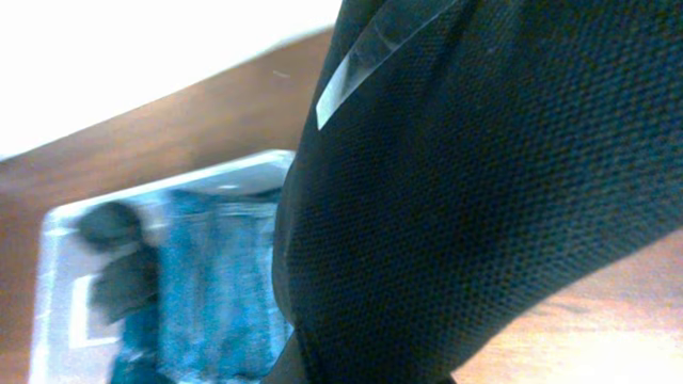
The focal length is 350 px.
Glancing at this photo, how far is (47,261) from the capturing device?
44.9 centimetres

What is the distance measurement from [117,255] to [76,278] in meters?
0.119

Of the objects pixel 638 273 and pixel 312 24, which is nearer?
pixel 638 273

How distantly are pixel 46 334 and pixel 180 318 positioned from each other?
0.195 m

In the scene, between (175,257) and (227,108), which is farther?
(227,108)

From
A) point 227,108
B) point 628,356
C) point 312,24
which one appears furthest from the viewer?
point 227,108

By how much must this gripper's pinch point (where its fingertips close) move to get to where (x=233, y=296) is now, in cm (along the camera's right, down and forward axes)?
(-11.3, 7.8, 27.6)

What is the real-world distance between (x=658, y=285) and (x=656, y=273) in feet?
0.034

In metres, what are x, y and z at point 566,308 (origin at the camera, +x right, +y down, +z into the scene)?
(0.223, 0.115, 0.335)

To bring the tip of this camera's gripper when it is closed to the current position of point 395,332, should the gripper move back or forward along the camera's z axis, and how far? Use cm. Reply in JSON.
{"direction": "back", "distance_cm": 2.6}

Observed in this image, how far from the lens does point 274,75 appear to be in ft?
1.766

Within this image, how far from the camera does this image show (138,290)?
389 millimetres

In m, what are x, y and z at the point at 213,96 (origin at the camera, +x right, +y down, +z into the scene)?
(-0.209, -0.159, 0.581)

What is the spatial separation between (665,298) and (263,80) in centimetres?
54.7

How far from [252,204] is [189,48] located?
1.062 feet

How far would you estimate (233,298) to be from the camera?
0.371 meters

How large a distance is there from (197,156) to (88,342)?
303mm

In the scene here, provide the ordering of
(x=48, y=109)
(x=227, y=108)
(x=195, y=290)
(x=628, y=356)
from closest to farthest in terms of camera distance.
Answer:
(x=628, y=356) < (x=195, y=290) < (x=227, y=108) < (x=48, y=109)

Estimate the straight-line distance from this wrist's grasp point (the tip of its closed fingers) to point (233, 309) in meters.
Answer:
0.313

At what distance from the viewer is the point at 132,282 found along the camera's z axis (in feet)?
1.280

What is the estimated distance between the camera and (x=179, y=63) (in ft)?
1.830

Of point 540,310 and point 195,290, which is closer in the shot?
point 540,310

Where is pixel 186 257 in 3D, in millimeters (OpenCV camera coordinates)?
(-177, 78, 401)

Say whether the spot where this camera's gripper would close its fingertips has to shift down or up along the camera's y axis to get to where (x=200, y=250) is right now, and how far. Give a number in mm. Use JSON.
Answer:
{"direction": "down", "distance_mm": 33}

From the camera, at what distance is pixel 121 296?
387mm

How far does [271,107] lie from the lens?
0.528 metres

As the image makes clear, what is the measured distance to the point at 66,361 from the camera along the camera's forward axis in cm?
44.6
